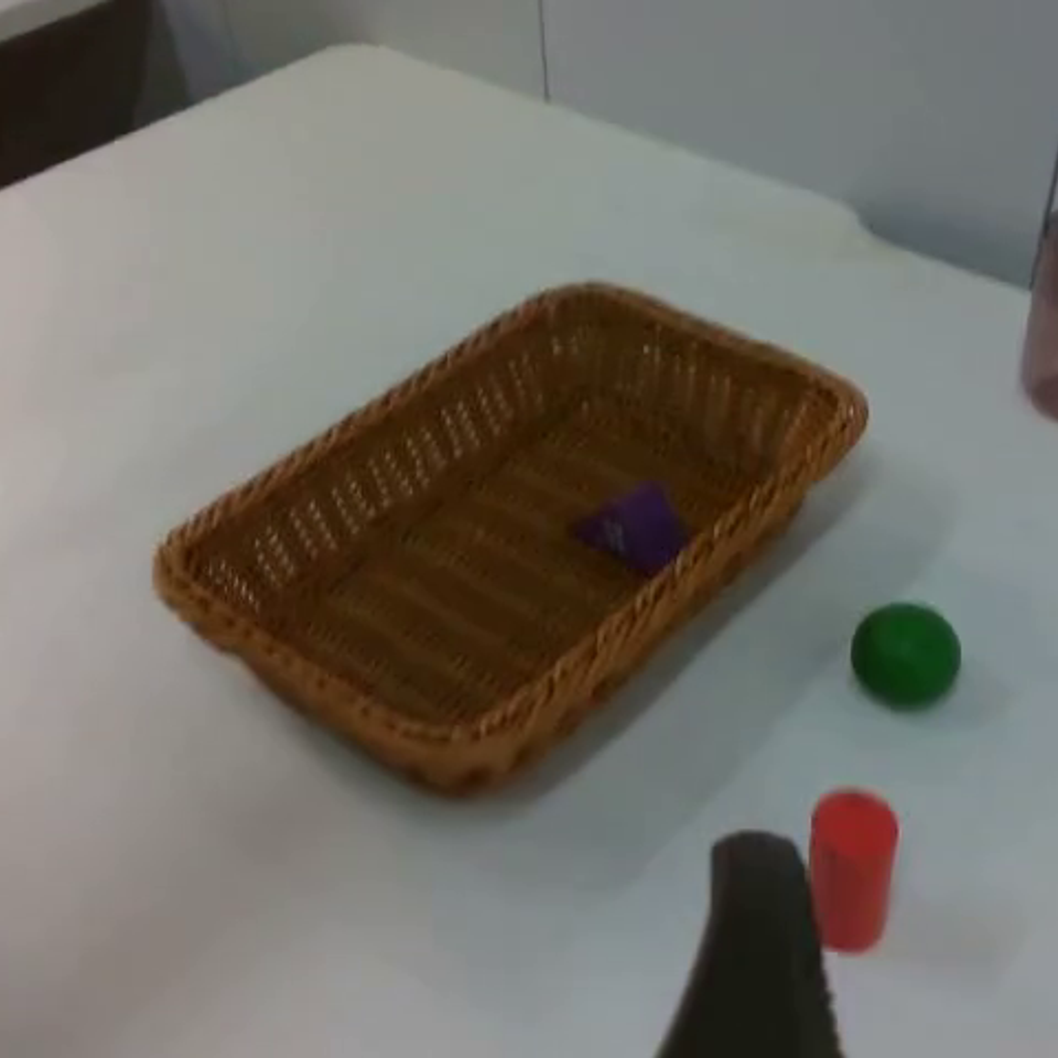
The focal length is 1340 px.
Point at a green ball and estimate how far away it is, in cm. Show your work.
Position in the image: (904, 640)
Edges: (868, 616), (945, 692)
Apparent size = sqrt((945 - 868)^2 + (692 - 616)^2) = 108 px
True size ≈ 4.3 cm
Depth = focal length * true size / apparent size = 1340 * 4.3 / 108 = 53.4 cm
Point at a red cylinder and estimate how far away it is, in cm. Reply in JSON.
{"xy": [856, 825], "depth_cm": 44.7}
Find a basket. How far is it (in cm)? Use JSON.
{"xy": [400, 574], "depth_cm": 62.9}
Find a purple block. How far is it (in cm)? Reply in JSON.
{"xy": [640, 527], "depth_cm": 61.4}
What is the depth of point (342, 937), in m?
0.49
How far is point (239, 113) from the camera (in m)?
1.03
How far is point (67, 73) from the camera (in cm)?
138.1
